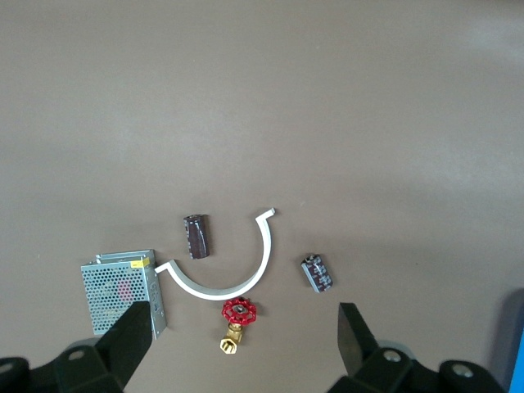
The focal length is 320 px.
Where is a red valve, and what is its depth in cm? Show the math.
Position in the image: (239, 311)
Endpoints: (222, 311), (255, 311)
Span in pixels = 255 - 222 = 33 px
Real span ~ 4.9 cm
Depth = focal length * real span / span in pixels = 320 * 4.9 / 33 = 47.5 cm
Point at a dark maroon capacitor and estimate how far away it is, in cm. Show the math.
Position in the image: (195, 221)
Endpoints: (193, 214), (199, 258)
Span in pixels = sqrt((199 - 193)**2 + (258 - 214)**2) = 44 px
Real span ~ 6.4 cm
Depth = focal length * real span / span in pixels = 320 * 6.4 / 44 = 46.5 cm
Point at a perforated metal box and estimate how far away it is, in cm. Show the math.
Position in the image: (119, 278)
Endpoints: (88, 303), (158, 290)
Span in pixels = sqrt((158 - 88)**2 + (303 - 290)**2) = 71 px
Real span ~ 10.4 cm
Depth = focal length * real span / span in pixels = 320 * 10.4 / 71 = 46.9 cm
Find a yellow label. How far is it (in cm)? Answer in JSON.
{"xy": [135, 264], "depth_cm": 45.8}
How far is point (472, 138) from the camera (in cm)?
42.6
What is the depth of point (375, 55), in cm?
42.6
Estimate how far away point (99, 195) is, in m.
0.491
